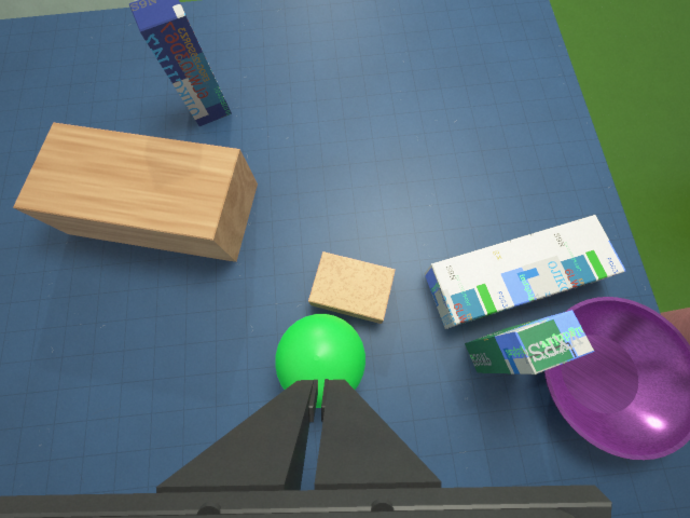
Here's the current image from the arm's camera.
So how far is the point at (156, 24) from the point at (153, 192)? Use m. 0.109 m.
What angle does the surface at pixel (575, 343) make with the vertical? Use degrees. 90°.
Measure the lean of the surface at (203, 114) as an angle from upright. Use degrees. 0°.
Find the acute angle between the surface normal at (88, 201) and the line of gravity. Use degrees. 0°.
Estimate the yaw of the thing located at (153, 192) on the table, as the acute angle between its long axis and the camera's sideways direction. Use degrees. 10°.
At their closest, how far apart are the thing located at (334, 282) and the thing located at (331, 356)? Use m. 0.009 m.
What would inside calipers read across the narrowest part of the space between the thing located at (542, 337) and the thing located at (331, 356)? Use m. 0.075 m.
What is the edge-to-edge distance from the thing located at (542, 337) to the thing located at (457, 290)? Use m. 0.013 m.
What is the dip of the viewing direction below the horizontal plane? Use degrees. 73°.
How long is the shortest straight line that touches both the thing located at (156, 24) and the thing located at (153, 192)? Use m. 0.048 m.
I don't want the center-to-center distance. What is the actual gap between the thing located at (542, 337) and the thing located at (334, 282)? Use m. 0.063 m.
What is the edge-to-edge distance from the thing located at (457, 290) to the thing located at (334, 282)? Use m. 0.025 m.
